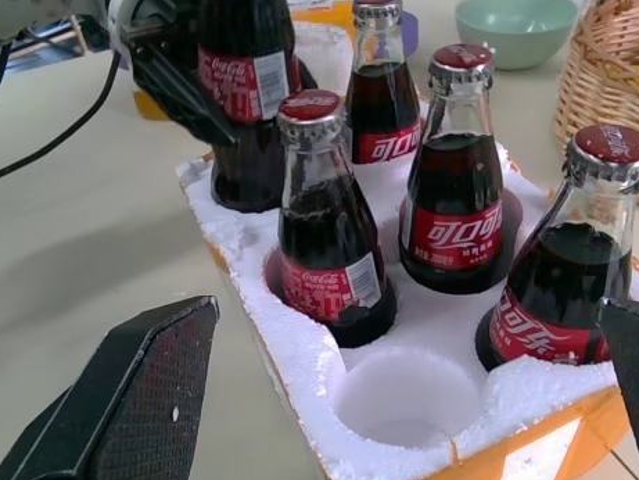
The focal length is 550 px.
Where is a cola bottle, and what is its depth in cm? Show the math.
Location: (336, 280)
Edge pixels: (285, 102), (352, 345)
Apparent size = √((352 - 285)² + (345 - 102)²) = 252 px
True size ≈ 12.1 cm
Depth = focal length × true size / apparent size = 550 × 12.1 / 252 = 26.4 cm
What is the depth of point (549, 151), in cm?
49.7
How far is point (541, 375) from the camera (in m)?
0.218
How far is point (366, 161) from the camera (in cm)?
34.4
